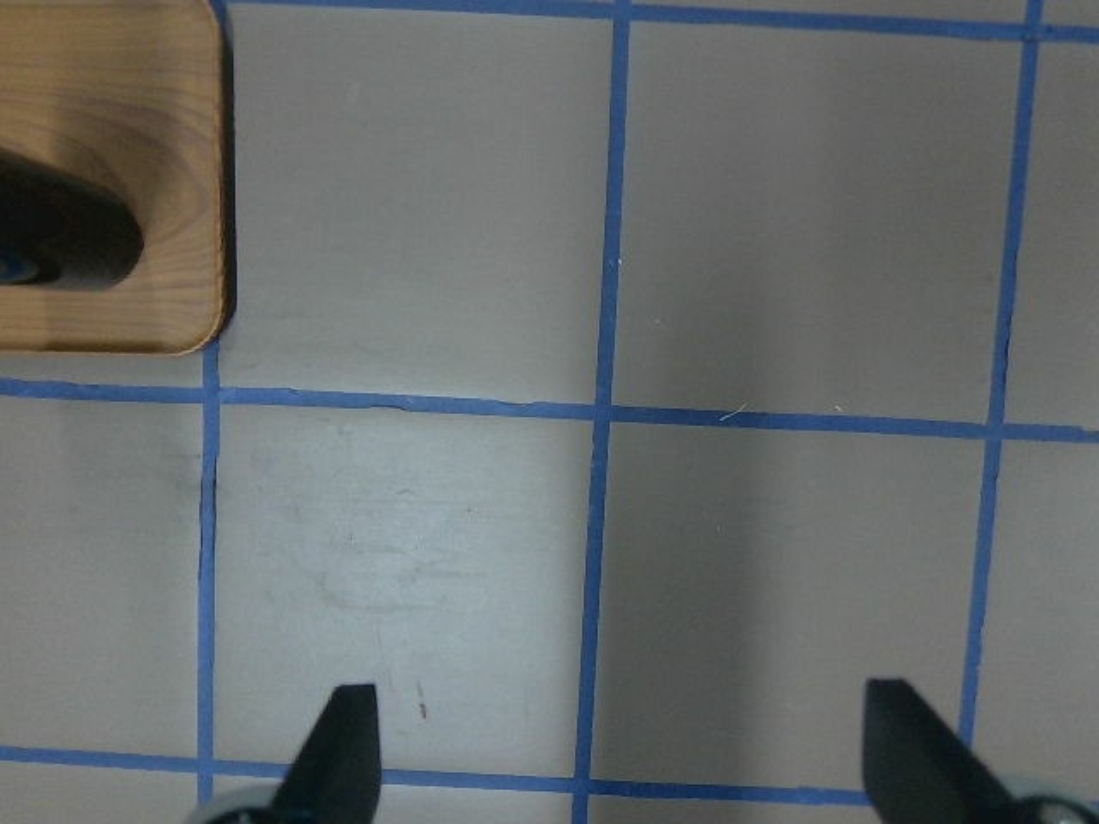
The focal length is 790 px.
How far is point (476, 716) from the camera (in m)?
0.506
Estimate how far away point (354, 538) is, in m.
0.499
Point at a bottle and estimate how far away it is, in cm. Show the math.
Position in the image: (71, 236)
Endpoints: (72, 177), (72, 287)
Apparent span = 287 - 177 = 110 px
True span: about 5.9 cm
Distance = focal length * true span / apparent span = 790 * 5.9 / 110 = 42.4 cm
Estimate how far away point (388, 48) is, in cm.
47.6
